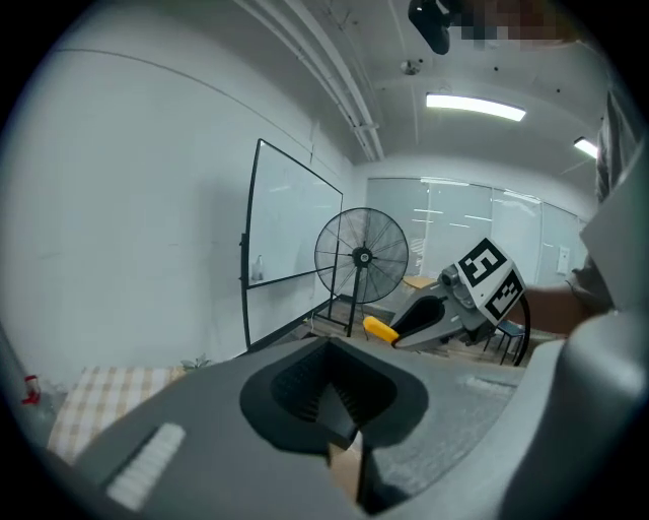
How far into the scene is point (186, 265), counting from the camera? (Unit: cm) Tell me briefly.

From the viewpoint of this photo, point (186, 265) is 70.7 cm away.

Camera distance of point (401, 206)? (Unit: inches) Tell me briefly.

Point (401, 206) appears at a camera distance of 80.3 in.

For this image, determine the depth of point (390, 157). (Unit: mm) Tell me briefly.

Seen from the camera, point (390, 157) lies at a depth of 1999 mm.

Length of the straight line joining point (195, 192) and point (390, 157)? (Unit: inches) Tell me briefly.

Between point (195, 192) and point (390, 157), the distance is 99.4 in.

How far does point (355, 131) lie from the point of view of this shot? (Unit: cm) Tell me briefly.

Measured from the camera, point (355, 131) is 152.1 cm away.

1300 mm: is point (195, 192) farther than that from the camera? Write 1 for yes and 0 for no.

0

